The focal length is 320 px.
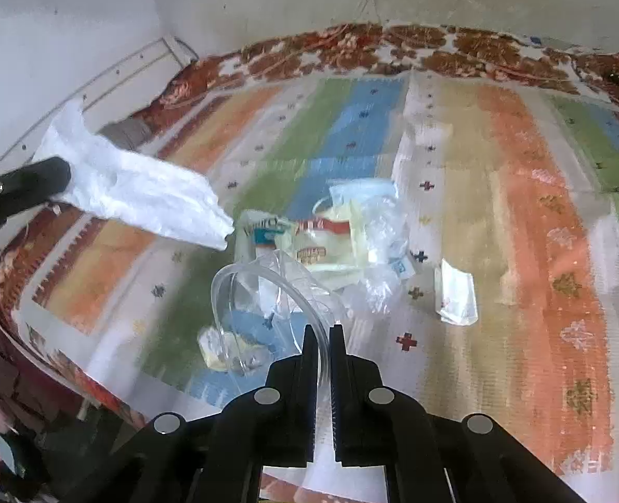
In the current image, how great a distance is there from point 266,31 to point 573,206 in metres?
1.257

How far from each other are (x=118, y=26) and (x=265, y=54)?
2.327ft

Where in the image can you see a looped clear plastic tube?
(273, 292)

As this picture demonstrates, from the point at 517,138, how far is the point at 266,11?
1.083 m

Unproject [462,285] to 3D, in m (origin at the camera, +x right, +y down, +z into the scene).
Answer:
(0.164, 0.036, 0.315)

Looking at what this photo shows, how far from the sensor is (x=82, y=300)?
1.457 ft

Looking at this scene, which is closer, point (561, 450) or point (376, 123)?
point (561, 450)

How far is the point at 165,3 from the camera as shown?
103.4cm

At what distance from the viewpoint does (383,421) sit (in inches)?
2.76

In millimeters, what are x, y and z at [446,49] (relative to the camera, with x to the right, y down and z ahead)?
(414, -626, 777)

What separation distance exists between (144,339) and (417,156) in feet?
1.592

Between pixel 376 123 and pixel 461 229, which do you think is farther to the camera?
pixel 376 123

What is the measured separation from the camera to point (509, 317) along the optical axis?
0.920 feet

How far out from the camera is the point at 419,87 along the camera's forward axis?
66.1cm

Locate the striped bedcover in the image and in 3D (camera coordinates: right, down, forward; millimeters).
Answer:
(558, 240), at (321, -16, 322)

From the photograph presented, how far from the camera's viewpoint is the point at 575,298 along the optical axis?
27.0cm

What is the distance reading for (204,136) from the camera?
74.7cm

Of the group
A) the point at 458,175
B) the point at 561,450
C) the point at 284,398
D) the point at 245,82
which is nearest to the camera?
the point at 284,398

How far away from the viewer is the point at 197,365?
33.0 centimetres
